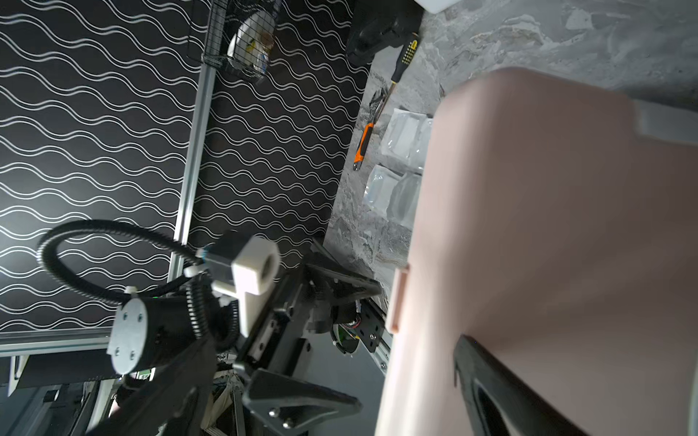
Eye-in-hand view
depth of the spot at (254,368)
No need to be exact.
approx. 196 millimeters
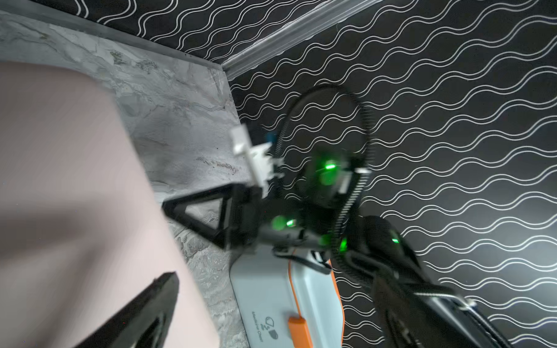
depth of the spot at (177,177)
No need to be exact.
approx. 332 millimeters
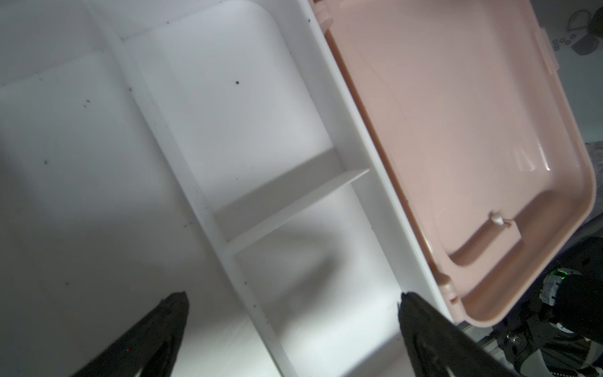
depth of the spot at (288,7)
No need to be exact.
approx. 104 millimeters
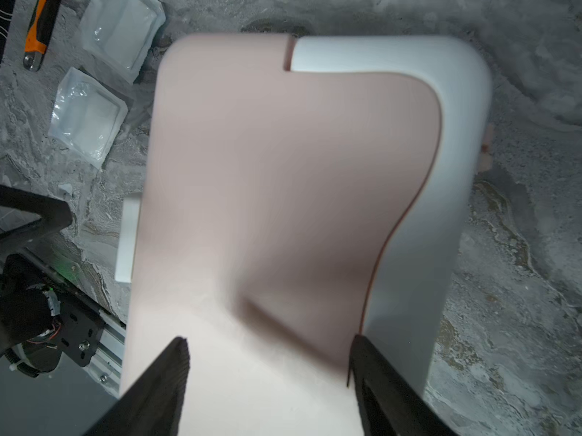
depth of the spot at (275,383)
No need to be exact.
approx. 114 millimeters
